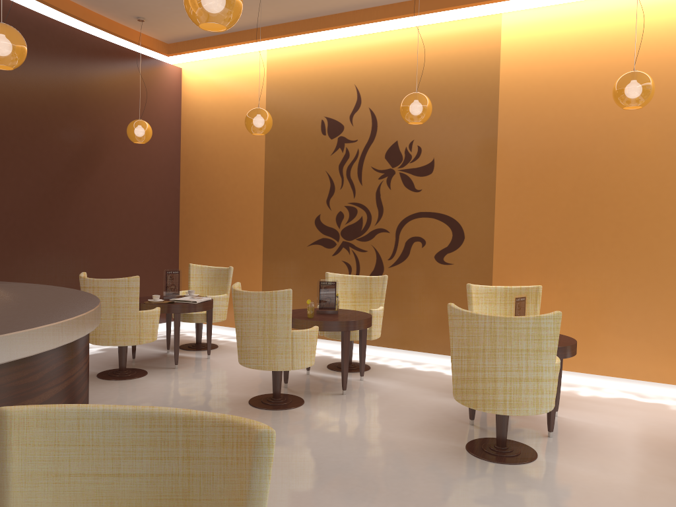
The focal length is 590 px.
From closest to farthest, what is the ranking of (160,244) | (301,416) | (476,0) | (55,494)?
1. (55,494)
2. (301,416)
3. (476,0)
4. (160,244)

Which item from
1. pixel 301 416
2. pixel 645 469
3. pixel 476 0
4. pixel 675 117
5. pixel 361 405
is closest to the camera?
pixel 645 469

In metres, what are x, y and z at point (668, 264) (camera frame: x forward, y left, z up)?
(5.60, -3.16, -0.10)

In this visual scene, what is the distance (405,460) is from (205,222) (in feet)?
17.8

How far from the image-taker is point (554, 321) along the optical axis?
3.65 m

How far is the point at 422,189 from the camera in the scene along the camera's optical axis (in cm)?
678

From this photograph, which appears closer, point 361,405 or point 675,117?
point 361,405

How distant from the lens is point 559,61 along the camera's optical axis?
6029 millimetres

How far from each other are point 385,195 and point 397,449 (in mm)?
3633

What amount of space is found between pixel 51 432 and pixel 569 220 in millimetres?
5525

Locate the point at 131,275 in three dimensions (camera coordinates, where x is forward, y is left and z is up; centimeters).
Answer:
(785, 278, -30)

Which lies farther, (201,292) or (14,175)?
(201,292)

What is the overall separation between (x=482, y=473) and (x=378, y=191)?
402cm

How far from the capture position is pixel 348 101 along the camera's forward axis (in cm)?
722

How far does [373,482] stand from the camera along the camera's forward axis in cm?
347

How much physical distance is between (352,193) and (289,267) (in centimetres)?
132

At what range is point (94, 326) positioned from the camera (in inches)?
106

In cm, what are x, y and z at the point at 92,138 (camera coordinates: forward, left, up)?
(720, 302, 142)

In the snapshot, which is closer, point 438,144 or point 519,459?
point 519,459

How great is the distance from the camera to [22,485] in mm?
1474

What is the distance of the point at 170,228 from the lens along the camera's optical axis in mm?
8465

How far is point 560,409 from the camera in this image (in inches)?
198

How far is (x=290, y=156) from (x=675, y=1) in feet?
14.8
